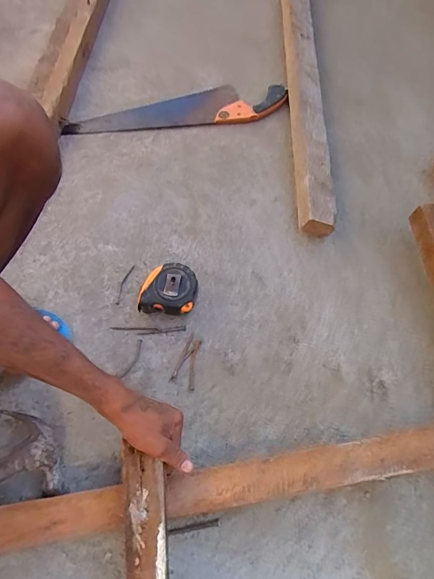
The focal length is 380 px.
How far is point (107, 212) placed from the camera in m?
0.687

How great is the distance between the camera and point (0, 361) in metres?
0.364

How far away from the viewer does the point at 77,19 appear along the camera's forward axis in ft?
2.858

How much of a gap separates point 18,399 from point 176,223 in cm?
37.7

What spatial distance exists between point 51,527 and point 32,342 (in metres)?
0.243

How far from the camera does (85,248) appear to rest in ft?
2.150

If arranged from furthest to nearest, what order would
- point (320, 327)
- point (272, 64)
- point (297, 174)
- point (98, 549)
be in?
1. point (272, 64)
2. point (297, 174)
3. point (320, 327)
4. point (98, 549)

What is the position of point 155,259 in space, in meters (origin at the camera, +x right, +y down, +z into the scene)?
(-0.107, -0.052, 0.652)

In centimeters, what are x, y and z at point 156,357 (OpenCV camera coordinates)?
(-9.4, 10.5, 57.9)

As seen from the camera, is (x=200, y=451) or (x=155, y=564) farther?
(x=200, y=451)

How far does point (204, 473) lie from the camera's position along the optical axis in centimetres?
47.2

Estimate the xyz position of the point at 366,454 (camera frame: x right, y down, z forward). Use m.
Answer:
(0.191, 0.210, 0.479)

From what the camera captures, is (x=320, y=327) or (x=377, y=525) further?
(x=320, y=327)

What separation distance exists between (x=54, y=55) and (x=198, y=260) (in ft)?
1.976

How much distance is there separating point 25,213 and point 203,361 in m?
0.323

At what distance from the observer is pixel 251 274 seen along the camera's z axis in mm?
638

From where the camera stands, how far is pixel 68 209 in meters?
0.695

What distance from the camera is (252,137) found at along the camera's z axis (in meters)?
0.764

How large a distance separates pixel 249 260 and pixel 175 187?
20.5cm

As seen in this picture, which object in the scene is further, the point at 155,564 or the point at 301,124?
the point at 301,124

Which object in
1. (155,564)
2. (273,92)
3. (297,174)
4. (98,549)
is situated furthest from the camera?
(273,92)

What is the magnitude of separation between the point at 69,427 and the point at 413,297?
1.883 ft

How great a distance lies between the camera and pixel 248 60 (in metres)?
0.980
